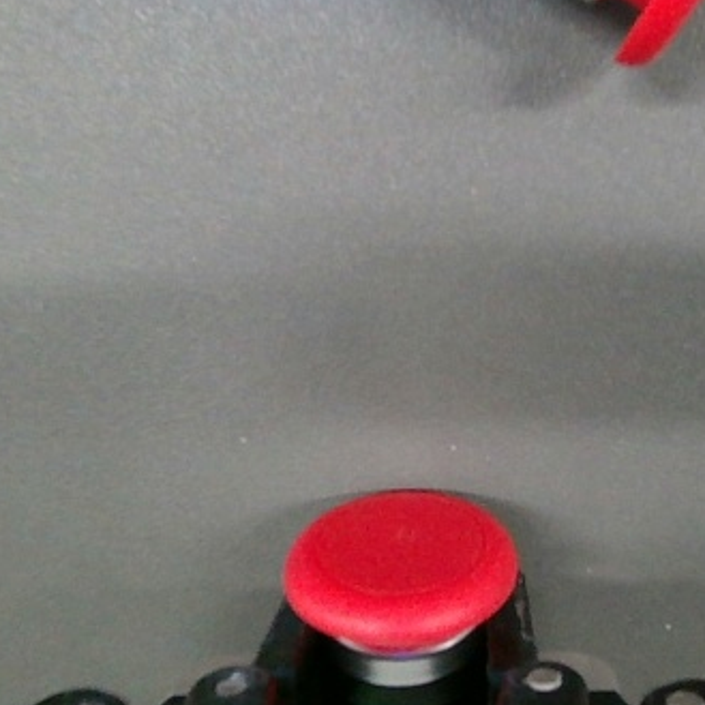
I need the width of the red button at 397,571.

roughly 3.8 centimetres

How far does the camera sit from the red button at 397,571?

roughly 13.5 centimetres

